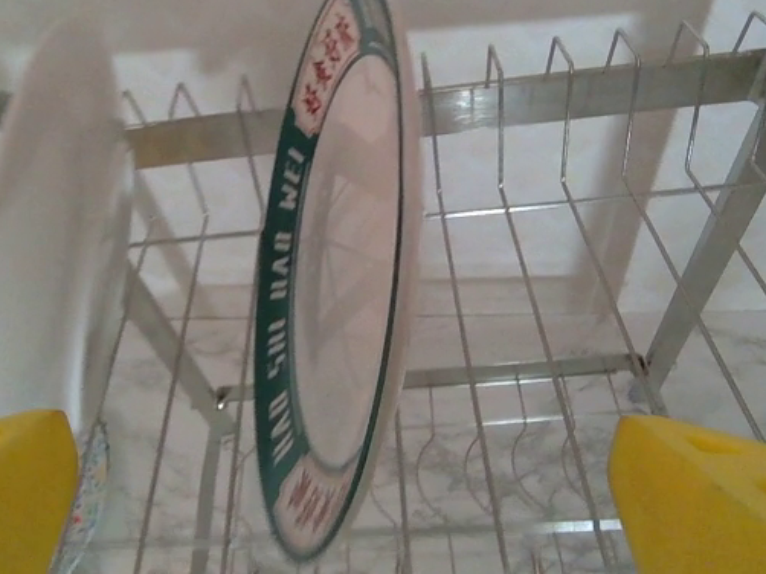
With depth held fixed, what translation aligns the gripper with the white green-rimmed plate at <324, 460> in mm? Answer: Left: 6 millimetres, down: 77 millimetres
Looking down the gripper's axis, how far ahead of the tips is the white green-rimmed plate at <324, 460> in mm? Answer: 68 millimetres
